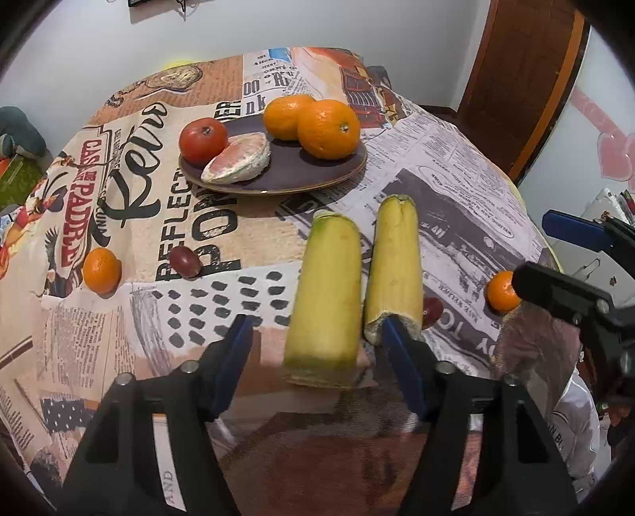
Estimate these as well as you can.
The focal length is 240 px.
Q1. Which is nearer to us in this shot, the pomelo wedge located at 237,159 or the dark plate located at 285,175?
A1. pomelo wedge

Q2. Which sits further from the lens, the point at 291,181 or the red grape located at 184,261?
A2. point at 291,181

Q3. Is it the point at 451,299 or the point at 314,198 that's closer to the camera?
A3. point at 451,299

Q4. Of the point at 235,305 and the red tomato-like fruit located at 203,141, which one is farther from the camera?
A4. red tomato-like fruit located at 203,141

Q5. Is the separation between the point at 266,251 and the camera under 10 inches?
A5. yes

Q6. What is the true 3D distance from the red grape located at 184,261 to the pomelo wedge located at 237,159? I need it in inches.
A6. 3.7

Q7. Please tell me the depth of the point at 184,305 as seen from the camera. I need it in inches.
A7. 5.7

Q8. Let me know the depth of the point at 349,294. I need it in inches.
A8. 5.0

